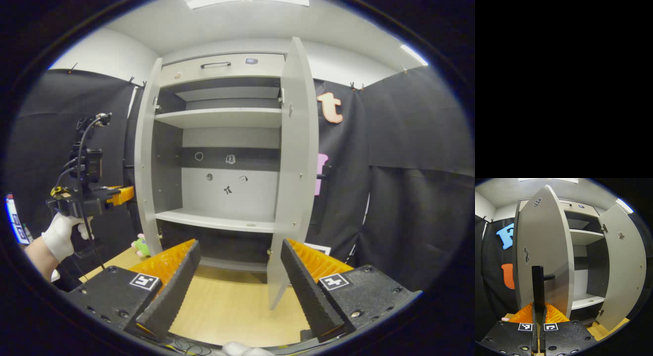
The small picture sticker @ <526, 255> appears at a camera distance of 19 centimetres.
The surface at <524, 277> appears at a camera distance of 20 centimetres.
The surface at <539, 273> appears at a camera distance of 11 centimetres.
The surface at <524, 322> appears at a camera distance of 6 centimetres.
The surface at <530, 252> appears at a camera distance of 18 centimetres.
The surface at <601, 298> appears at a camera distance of 38 centimetres.
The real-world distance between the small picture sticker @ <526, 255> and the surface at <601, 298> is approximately 44 centimetres.
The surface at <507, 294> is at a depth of 59 centimetres.
